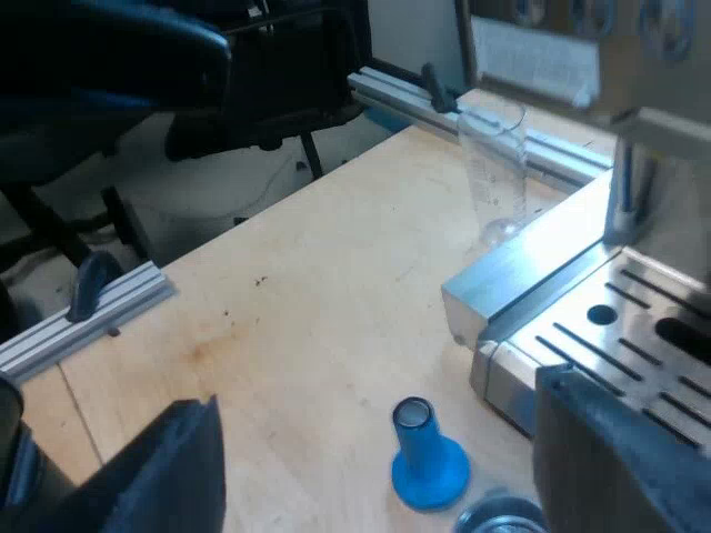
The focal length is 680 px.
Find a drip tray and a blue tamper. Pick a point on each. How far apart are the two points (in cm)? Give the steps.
Drip tray: pixel (630, 327), depth ≈ 41.9 cm
Blue tamper: pixel (430, 465), depth ≈ 41.1 cm
Offset in the image plane ≈ 14.9 cm
Depth offset = 41.9 − 41.1 = 0.8 cm
Straight-line distance = √(offset in the image plane² + depth offset²) = √(14.9² + 0.8²) = 14.9 cm
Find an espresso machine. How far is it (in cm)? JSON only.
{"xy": [598, 291], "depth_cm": 44.6}
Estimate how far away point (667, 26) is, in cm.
22.3
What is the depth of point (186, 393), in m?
0.547
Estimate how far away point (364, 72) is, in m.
0.856
